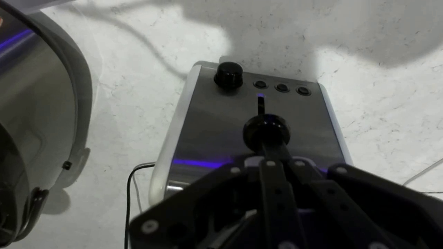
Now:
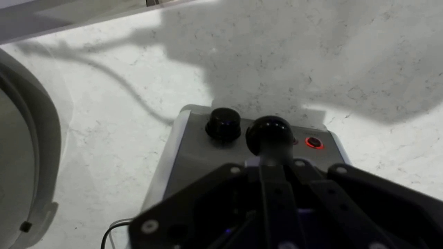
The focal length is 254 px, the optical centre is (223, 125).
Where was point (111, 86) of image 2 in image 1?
[134, 44]
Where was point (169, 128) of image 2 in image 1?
[183, 82]
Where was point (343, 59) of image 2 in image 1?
[332, 19]
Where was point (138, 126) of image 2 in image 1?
[157, 80]
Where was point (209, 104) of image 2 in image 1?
[217, 61]
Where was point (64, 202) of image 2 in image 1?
[95, 147]
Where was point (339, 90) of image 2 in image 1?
[329, 47]
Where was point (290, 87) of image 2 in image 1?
[287, 45]
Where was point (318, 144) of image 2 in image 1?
[307, 92]
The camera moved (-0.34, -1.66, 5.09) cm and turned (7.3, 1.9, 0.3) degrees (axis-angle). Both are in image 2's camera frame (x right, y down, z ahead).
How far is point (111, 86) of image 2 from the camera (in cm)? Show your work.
Same point in image 1: (134, 44)
Lens distortion: small
Corrected for the turn = (134, 44) rotated by (-7.3, -1.9, -0.3) degrees = (127, 78)
Parallax in x = 127 − 111 = 16 px
Pixels from centre = 127 − 223 = -96 px
Depth = (focal length × move right − pixels from centre × move ahead) / parallax = (254 × (-0.34) − (-96) × 5.09) / 16 = (-86.36 − (-488.64)) / 16 = 402.28 / 16 = 25.1 cm
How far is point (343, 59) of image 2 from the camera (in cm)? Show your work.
Same point in image 1: (332, 19)
Lens distortion: small
Corrected for the turn = (332, 19) rotated by (-7.3, -1.9, -0.3) degrees = (317, 56)
Parallax in x = 317 − 343 = -26 px
Pixels from centre = 317 − 223 = 94 px
Depth = (focal length × move right − pixels from centre × move ahead) / parallax = (254 × (-0.34) − 94 × 5.09) / (-26) = (-86.36 − 478.46) / (-26) = -564.82 / (-26) = 21.7 cm
